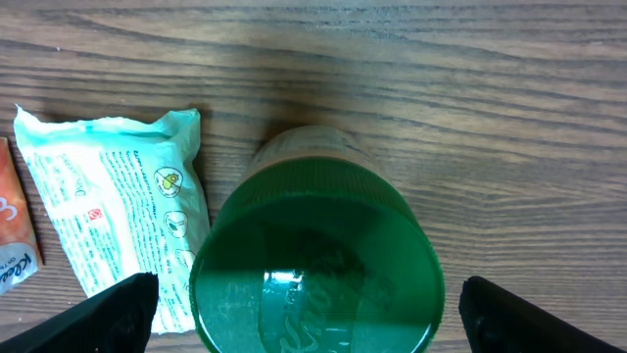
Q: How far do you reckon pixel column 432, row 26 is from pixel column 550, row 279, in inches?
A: 6.0 in.
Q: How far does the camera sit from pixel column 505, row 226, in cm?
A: 16.5 cm.
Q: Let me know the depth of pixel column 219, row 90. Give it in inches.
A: 5.7 in.
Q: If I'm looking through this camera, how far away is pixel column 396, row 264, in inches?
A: 3.1 in.
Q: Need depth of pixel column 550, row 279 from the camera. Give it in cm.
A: 17.5 cm.
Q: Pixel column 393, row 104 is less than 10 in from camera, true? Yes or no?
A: Yes.
